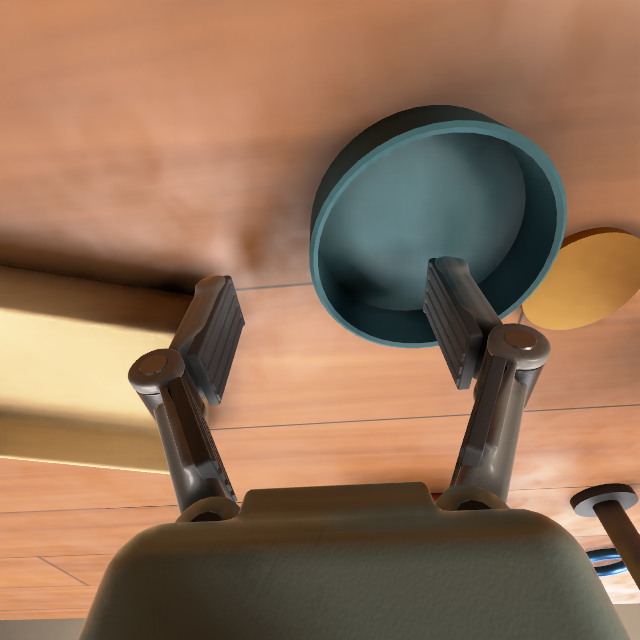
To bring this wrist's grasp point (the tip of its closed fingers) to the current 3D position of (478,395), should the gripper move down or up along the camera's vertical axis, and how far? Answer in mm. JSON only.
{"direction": "down", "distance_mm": 24}

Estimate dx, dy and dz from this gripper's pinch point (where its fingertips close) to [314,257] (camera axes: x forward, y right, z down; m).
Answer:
(-0.012, -0.006, -0.016)

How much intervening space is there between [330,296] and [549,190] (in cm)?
8.2

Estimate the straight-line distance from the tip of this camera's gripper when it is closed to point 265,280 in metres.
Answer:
0.04

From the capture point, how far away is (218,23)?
105mm

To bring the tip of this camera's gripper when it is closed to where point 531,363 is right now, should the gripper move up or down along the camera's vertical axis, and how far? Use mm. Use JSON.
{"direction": "down", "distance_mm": 17}

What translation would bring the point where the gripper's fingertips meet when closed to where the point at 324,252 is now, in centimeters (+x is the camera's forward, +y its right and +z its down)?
(1.4, -0.2, -2.2)

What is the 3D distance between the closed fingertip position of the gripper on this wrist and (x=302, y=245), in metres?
0.03

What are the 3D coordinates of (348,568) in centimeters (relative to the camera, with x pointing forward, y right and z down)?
(4.7, 0.4, 3.3)

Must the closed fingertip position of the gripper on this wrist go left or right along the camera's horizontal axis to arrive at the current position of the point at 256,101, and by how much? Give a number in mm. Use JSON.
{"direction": "left", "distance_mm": 25}

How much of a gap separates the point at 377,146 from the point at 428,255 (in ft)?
0.20

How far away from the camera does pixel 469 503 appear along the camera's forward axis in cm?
6.3

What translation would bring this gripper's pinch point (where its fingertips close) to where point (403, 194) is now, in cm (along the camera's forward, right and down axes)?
(-0.2, 2.7, -4.1)

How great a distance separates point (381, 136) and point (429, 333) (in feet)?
0.28

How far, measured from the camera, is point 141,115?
12.0cm

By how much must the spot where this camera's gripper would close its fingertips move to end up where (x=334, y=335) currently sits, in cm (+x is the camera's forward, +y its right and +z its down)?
(4.8, 0.3, 1.4)

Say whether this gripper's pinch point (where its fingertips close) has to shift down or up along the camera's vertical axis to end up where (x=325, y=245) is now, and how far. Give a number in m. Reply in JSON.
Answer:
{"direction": "up", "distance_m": 0.025}

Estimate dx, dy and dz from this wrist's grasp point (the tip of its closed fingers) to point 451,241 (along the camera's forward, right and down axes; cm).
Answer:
(1.1, 5.0, -2.6)

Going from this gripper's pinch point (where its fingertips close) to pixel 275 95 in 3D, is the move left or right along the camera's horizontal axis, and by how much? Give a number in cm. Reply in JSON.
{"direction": "left", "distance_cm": 1.9}

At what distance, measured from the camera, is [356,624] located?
0.04 metres
